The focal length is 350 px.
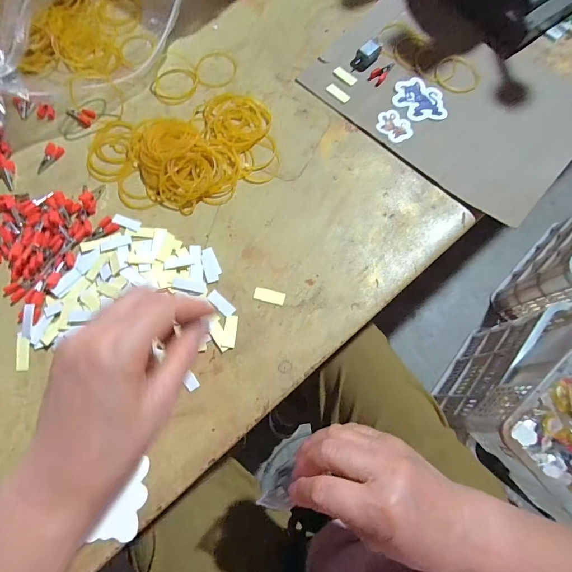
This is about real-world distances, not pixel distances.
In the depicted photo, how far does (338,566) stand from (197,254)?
0.328 m

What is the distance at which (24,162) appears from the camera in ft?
1.163

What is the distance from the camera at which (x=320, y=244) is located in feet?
1.088

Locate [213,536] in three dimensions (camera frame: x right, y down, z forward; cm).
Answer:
(-7.7, 26.5, 36.6)

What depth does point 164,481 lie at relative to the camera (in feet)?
0.889

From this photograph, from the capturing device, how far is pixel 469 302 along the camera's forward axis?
1091 millimetres

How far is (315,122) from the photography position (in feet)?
1.217

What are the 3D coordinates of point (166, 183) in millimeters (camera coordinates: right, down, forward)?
(-116, -99, 337)

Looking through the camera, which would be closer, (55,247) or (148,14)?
(55,247)

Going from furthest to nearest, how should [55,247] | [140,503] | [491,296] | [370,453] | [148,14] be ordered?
[491,296] > [148,14] > [55,247] > [140,503] > [370,453]

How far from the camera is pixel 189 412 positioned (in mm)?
285

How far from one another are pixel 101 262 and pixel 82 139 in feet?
0.489

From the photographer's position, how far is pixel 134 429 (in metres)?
0.184

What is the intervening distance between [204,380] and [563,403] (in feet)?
2.355

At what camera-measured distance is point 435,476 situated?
0.820ft

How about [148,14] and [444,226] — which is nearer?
[444,226]

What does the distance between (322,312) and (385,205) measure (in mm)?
126

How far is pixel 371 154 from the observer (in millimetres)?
357

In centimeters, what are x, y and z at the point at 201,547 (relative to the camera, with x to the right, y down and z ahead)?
(-8.7, 27.0, 35.7)

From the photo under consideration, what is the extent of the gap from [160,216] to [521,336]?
0.854 m

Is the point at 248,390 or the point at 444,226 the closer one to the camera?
the point at 248,390

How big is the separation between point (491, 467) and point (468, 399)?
0.174 m

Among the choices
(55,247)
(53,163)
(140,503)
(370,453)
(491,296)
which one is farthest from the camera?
(491,296)
